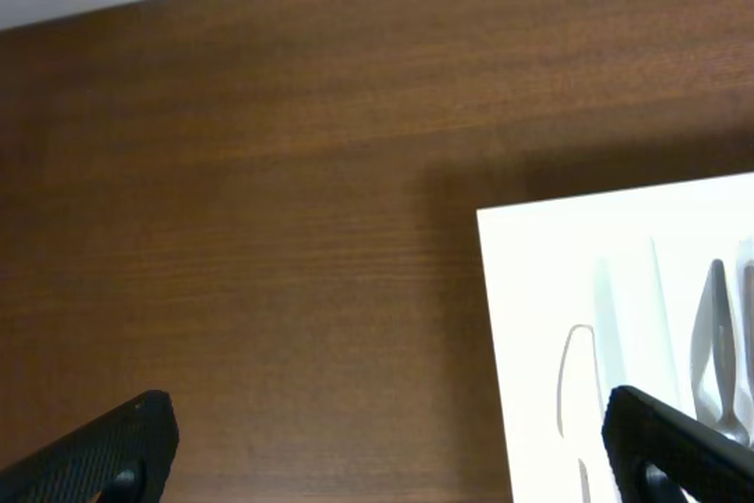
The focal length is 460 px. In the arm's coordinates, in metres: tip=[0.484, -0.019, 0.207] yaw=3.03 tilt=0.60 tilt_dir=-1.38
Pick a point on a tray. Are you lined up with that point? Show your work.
Tray: at (546, 280)
Going straight down, the gripper lands at: (456, 340)
Gap right in the image ≈ 0.059 m
Gap up in the image ≈ 0.040 m
Image right, in the arm's axes = (cos(yaw), sin(yaw)) = (cos(3.03), sin(3.03)) = (-0.994, 0.111)
Image up, in the arm's axes = (-sin(yaw), cos(yaw)) = (-0.111, -0.994)
Move = gap right * image right + gap up * image up = 0.059 * (-0.994, 0.111) + 0.040 * (-0.111, -0.994) = (-0.063, -0.033) m
New position = tip + move = (0.484, -0.019) + (-0.063, -0.033) = (0.421, -0.052) m
Length of the move = sqrt((-0.063)^2 + (-0.033)^2) = 0.071 m
Lined up (within 0.02 m)? 0.071 >= 0.02, so no
